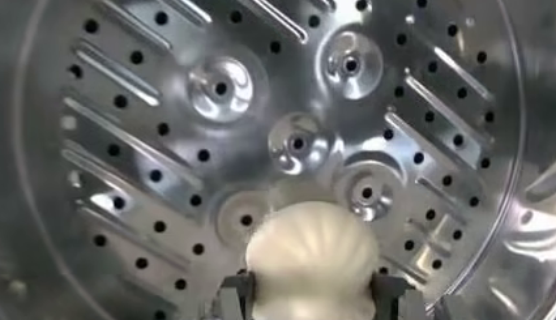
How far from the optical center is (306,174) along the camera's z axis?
0.799 feet

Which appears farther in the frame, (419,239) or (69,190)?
(419,239)

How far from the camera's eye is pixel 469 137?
0.845 ft

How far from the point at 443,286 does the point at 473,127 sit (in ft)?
0.334

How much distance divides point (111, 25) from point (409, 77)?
0.521ft

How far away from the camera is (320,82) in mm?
237

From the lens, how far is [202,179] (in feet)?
0.775

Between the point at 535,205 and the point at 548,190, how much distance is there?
12mm

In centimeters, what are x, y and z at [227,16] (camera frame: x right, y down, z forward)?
(-2.5, -7.2, 22.3)

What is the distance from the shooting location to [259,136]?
0.775 ft

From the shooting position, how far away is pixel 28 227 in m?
0.198

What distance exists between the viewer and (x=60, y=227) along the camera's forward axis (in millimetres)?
216

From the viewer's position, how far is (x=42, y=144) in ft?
0.691

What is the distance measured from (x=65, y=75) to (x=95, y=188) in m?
0.058

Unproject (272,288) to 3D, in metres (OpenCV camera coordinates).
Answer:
(-0.003, 0.066, 0.220)

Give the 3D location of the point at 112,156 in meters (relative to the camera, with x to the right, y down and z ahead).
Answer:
(-0.085, -0.002, 0.226)

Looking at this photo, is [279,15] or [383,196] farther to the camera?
[383,196]

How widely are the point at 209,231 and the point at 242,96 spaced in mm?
77

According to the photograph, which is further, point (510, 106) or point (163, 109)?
point (510, 106)

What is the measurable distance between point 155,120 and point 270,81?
6.3 cm

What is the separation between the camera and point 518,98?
25.5 centimetres
